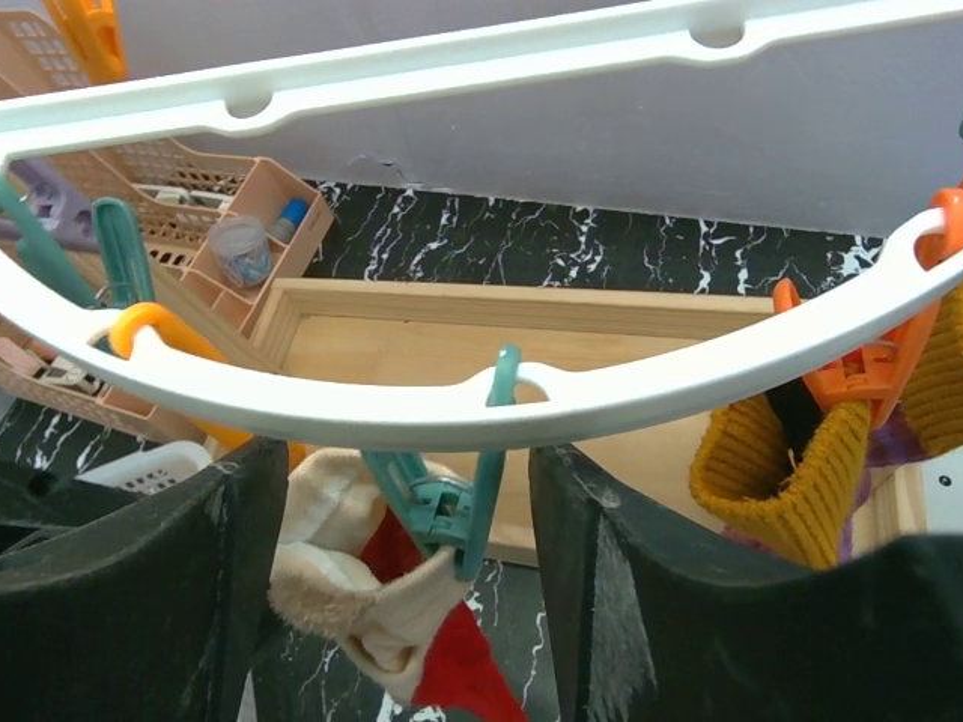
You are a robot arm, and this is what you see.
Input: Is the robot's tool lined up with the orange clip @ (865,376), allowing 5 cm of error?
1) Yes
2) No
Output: 2) No
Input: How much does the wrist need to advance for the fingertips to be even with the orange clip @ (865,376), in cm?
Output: 0.9 cm
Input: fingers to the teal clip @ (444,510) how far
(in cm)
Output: 1.8 cm
